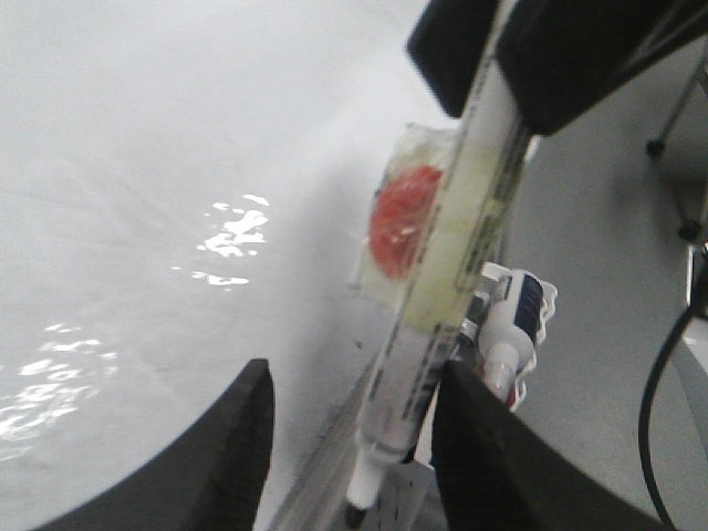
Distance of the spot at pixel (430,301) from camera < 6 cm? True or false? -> false
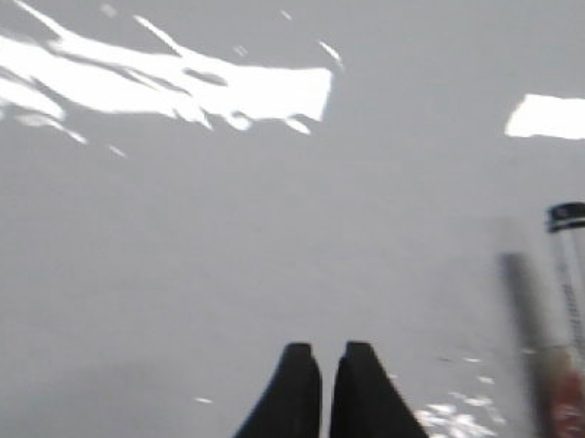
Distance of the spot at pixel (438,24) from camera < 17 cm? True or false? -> false
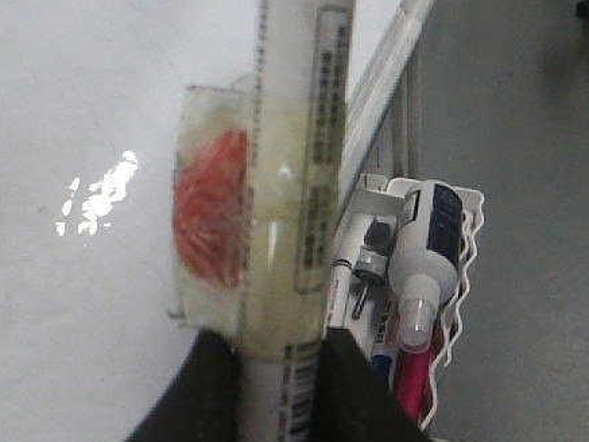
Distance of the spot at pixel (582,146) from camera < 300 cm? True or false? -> true
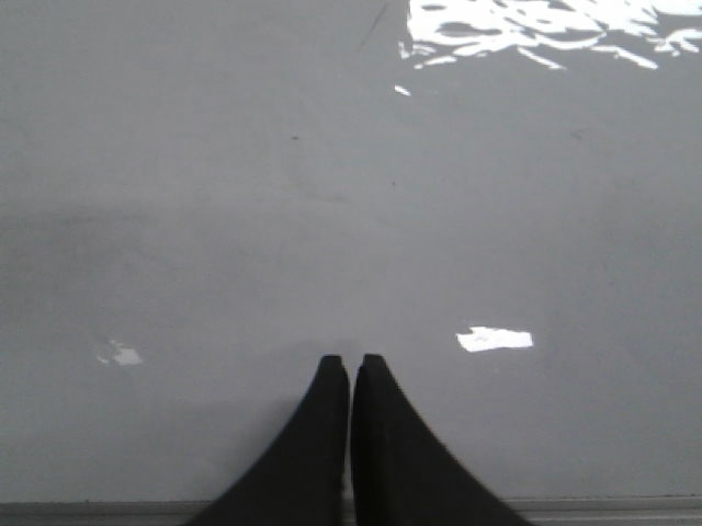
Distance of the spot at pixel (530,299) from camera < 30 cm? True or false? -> true
